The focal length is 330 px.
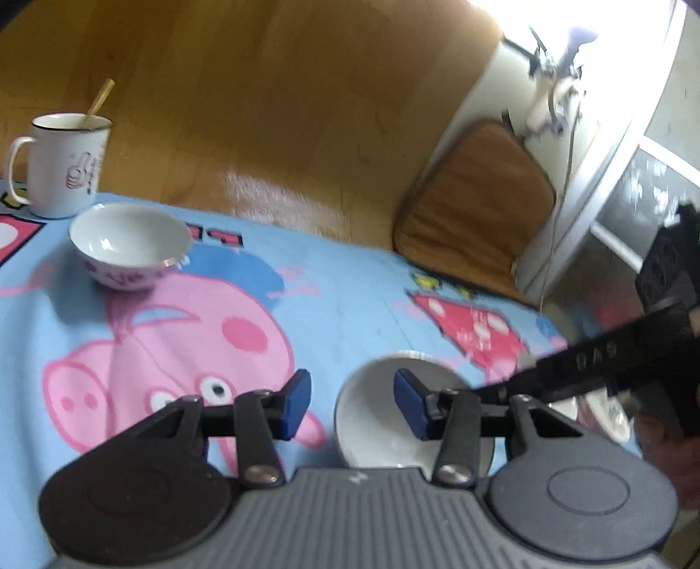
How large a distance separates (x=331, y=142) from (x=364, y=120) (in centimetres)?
5.6

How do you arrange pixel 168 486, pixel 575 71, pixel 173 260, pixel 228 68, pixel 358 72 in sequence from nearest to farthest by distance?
pixel 168 486 → pixel 173 260 → pixel 228 68 → pixel 358 72 → pixel 575 71

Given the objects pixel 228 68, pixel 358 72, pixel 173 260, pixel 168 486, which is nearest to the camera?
pixel 168 486

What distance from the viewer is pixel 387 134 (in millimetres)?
424

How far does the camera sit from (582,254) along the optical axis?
65.9 centimetres

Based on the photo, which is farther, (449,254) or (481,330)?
(449,254)

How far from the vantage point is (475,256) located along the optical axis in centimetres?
62.0

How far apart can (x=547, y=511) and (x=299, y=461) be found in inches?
5.39

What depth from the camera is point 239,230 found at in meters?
0.326

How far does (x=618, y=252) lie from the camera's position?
576 millimetres

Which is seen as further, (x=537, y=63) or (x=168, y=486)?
(x=537, y=63)

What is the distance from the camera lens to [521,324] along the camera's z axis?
505 mm

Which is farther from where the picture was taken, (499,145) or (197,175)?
(499,145)

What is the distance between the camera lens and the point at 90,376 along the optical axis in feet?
0.402

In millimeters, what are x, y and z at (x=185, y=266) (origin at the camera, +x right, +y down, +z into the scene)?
(-139, -28, 235)

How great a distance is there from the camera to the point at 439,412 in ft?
0.326

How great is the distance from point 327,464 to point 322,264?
9.09 inches

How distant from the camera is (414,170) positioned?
48.4cm

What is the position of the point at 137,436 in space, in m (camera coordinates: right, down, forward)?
(-0.056, 0.034, 0.063)

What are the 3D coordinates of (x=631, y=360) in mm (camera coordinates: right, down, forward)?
(116, 25, 101)

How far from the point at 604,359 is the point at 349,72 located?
0.410 metres

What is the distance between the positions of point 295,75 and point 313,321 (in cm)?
30.2

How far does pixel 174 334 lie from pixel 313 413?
0.099 m
